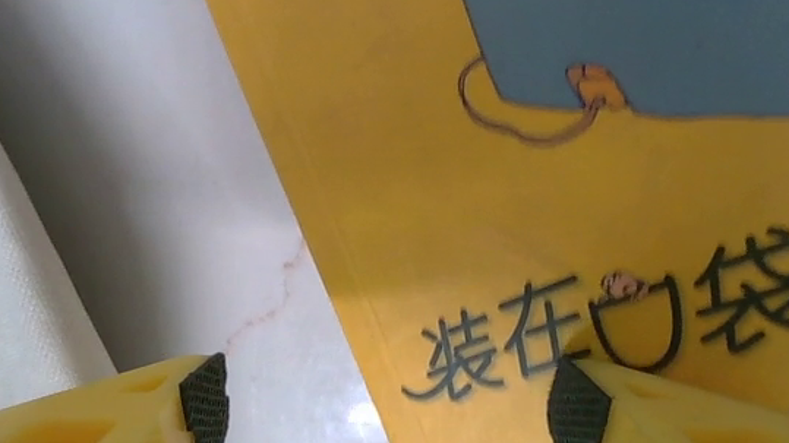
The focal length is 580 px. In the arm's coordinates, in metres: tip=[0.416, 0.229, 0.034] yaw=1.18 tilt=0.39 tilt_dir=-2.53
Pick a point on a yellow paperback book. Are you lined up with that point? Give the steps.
Yellow paperback book: pixel (546, 62)
Where the gripper would land: (406, 365)
Gap right in the image ≈ 0.020 m
Gap up in the image ≈ 0.051 m
Image right, in the arm's axes = (cos(yaw), sin(yaw)) = (cos(1.18), sin(1.18)) = (0.381, 0.925)
Image up, in the arm's axes = (-sin(yaw), cos(yaw)) = (-0.925, 0.381)
Move = gap right × image right + gap up × image up = 0.020 × (0.381, 0.925) + 0.051 × (-0.925, 0.381) = (-0.040, 0.038) m
New position = tip + move = (0.416, 0.229) + (-0.040, 0.038) = (0.376, 0.267) m
Length of the move = √((-0.040)² + 0.038²) = 0.055 m
Lined up (within 0.02 m)? 0.055 ≥ 0.02, so no
